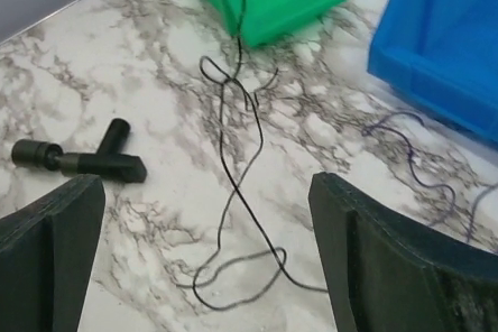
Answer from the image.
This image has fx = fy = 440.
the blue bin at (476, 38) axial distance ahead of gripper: 25.1 cm.
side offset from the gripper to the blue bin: 25.0 cm right.
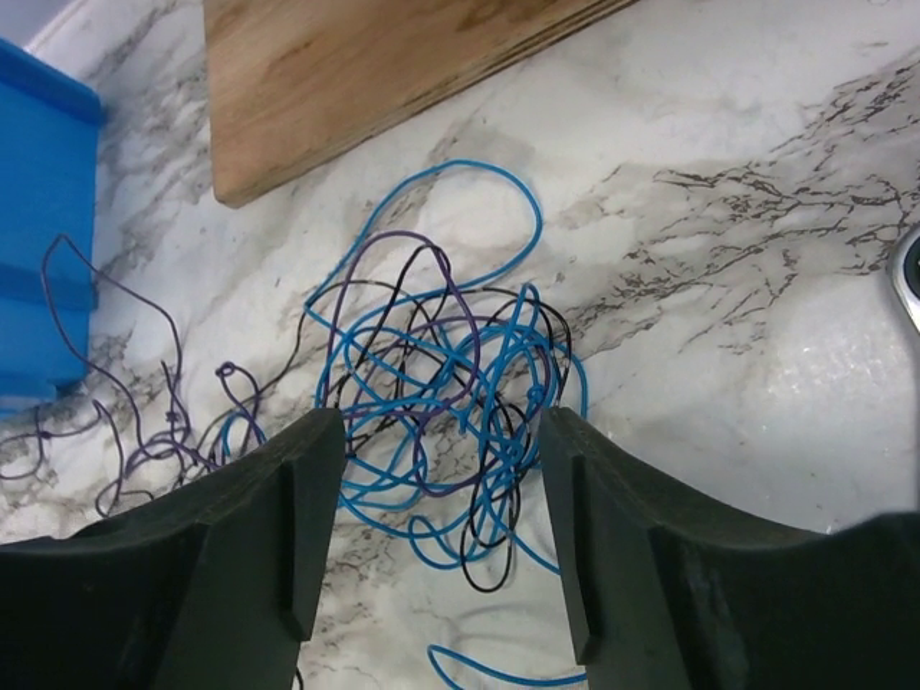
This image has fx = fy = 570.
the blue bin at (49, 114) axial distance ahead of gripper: 26.2 cm.
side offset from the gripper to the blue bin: 25.4 cm left.
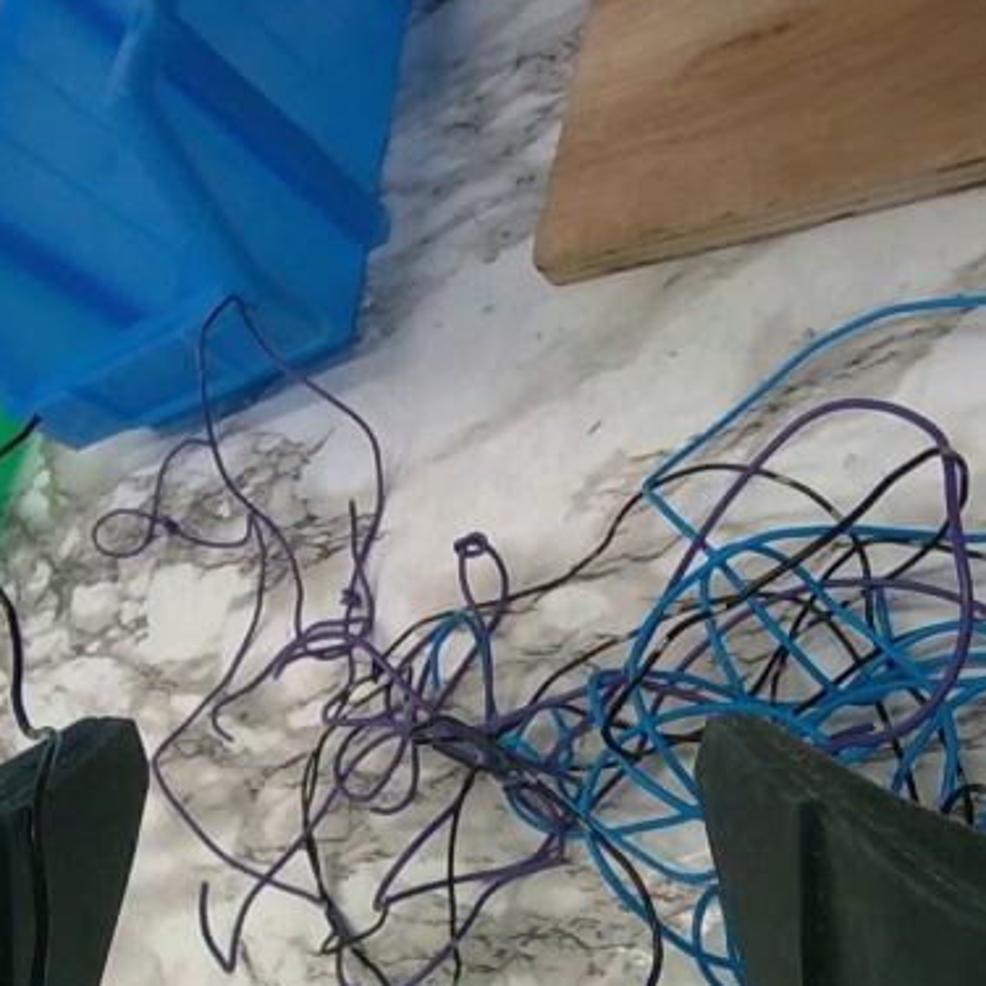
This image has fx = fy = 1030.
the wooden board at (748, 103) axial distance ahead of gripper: 20.2 cm.
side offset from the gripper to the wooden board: 8.6 cm right.
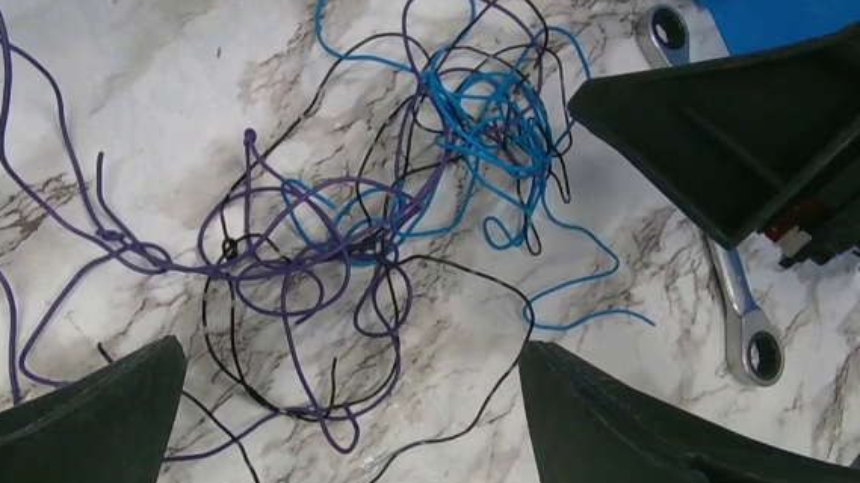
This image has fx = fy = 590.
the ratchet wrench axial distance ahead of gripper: 11.1 cm.
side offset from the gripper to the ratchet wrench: 22.7 cm right.
